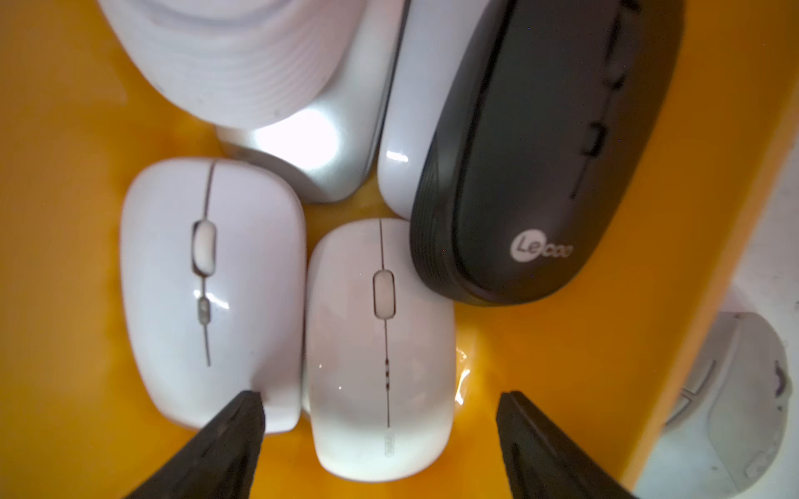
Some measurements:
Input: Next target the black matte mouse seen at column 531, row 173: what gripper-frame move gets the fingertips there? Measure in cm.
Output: right: 3.6 / up: 7.2 / forward: 1.1
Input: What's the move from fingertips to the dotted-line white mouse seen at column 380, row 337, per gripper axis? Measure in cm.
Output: left: 0.4 / up: 1.6 / forward: 1.5
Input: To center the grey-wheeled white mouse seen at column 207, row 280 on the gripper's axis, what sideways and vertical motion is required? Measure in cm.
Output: left: 6.0 / up: 3.9
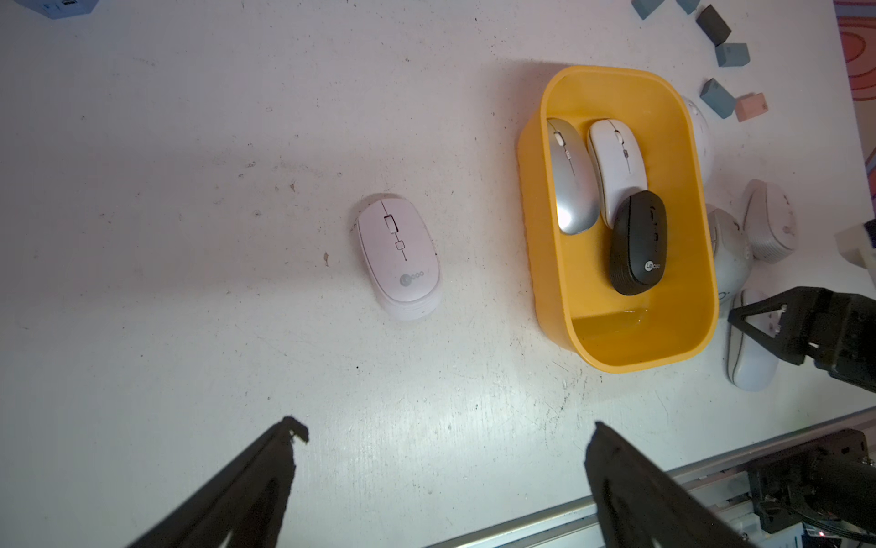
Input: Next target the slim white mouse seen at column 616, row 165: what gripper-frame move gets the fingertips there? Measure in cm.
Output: right: 17.8 / up: 3.6 / forward: 25.4
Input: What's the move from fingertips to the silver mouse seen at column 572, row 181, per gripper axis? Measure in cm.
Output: right: 12.7 / up: 2.7 / forward: 23.1
